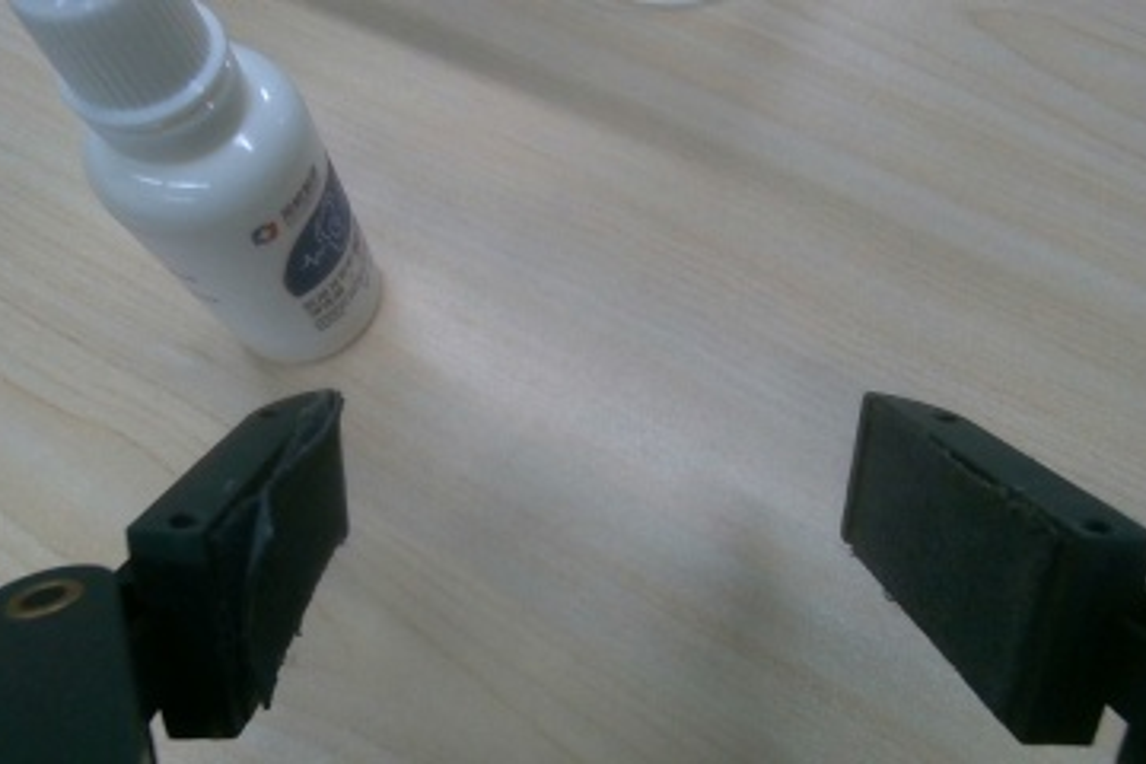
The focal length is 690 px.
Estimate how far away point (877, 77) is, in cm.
15.6
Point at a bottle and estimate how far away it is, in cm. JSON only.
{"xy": [230, 198], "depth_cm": 9.1}
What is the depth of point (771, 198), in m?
0.15
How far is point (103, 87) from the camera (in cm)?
7.8
